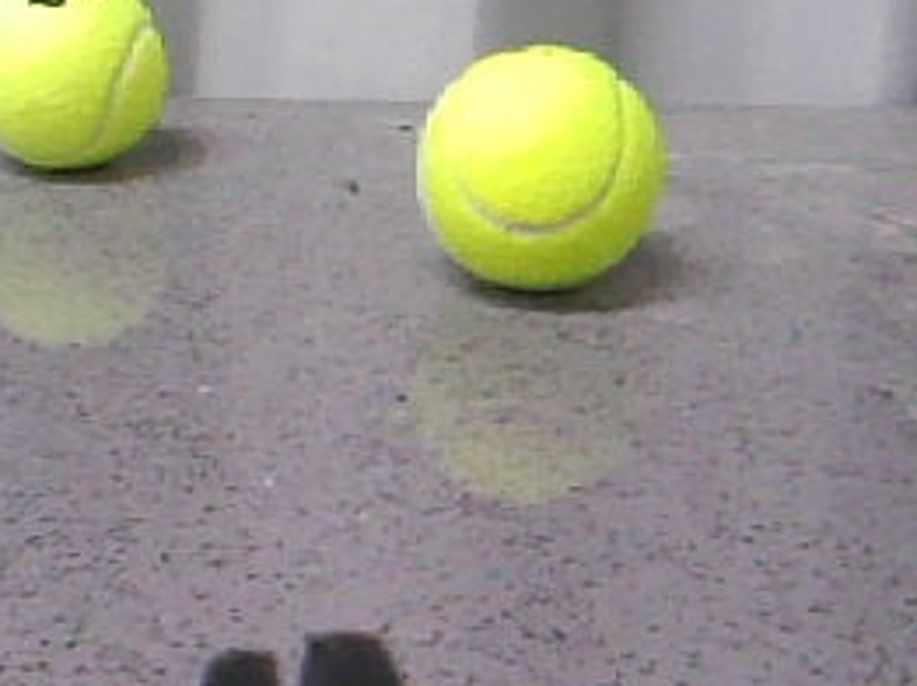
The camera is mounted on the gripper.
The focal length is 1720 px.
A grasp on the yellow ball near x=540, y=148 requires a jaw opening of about 6 cm.
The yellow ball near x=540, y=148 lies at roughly 44 cm from the camera.
